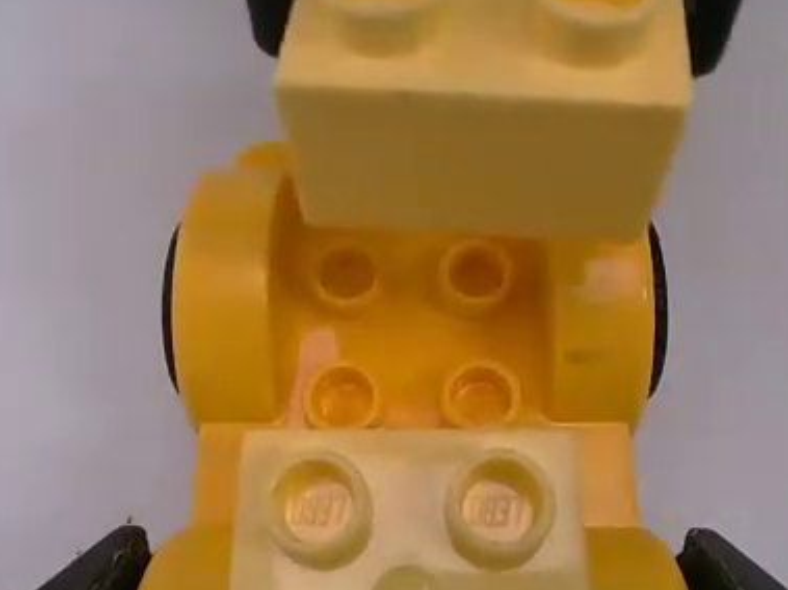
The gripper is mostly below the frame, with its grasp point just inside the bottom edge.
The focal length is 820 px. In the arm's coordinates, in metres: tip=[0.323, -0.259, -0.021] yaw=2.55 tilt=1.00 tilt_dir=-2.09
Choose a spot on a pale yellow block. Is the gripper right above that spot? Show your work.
Pale yellow block: at (483, 77)
Going straight down, the gripper lands at: (406, 576)
Gap right in the image ~ 0.012 m
Gap up in the image ~ 0.025 m
Image right, in the arm's axes = (cos(yaw), sin(yaw)) = (cos(2.55), sin(2.55)) = (-0.830, 0.558)
Image up, in the arm's axes = (-sin(yaw), cos(yaw)) = (-0.558, -0.830)
Move = gap right * image right + gap up * image up = 0.012 * (-0.830, 0.558) + 0.025 * (-0.558, -0.830) = (-0.024, -0.014) m
Goal = tip + move = (0.323, -0.259) + (-0.024, -0.014) = (0.299, -0.273) m
Distance to move = sqrt((-0.024)**2 + (-0.014)**2) = 0.028 m
Lined up (within 0.02 m)? 0.028 >= 0.02, so no
